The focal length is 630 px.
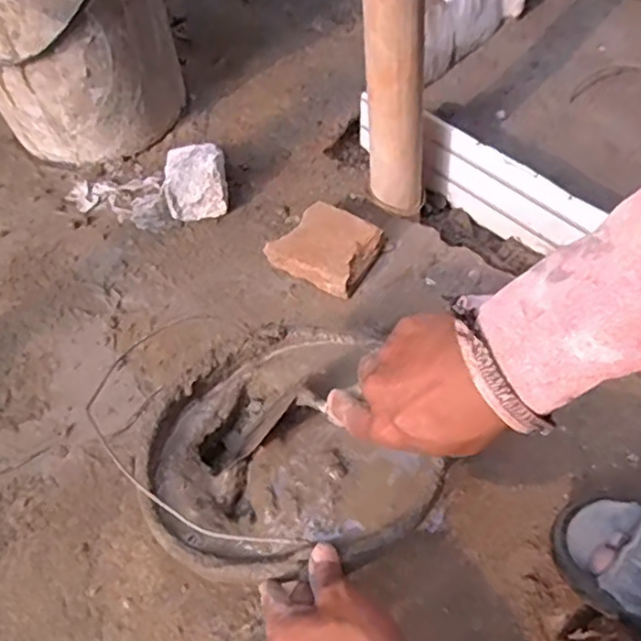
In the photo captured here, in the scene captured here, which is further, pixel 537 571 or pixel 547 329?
pixel 537 571

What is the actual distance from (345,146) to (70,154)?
1.329 feet

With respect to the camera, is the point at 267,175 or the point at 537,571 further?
the point at 267,175

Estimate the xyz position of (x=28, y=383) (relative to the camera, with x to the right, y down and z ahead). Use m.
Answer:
(-0.344, 0.074, 0.741)

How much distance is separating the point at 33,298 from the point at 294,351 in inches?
16.79

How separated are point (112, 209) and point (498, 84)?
629 millimetres

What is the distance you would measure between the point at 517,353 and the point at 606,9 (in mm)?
1013

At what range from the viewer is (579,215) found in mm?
759

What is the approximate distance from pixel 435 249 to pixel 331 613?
1.780 feet

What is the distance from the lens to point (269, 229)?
84.1cm

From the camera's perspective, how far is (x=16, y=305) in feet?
2.638

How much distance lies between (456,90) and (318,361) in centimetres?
64.2

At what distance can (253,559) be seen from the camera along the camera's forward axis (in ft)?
1.535

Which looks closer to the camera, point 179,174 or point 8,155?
point 179,174

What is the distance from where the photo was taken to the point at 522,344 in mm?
292

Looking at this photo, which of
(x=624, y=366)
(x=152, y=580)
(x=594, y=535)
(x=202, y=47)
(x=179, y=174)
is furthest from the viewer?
(x=202, y=47)

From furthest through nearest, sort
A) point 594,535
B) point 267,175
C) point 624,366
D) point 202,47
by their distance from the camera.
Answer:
1. point 202,47
2. point 267,175
3. point 594,535
4. point 624,366

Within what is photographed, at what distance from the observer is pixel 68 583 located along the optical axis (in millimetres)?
618

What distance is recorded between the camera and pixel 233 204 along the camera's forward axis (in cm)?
86.5

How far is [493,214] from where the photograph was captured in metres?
0.878

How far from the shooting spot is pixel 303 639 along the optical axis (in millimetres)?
378

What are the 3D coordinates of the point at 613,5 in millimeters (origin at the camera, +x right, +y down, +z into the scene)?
(496, -533, 1061)

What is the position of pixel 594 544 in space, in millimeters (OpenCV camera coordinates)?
(235, 192, 539)
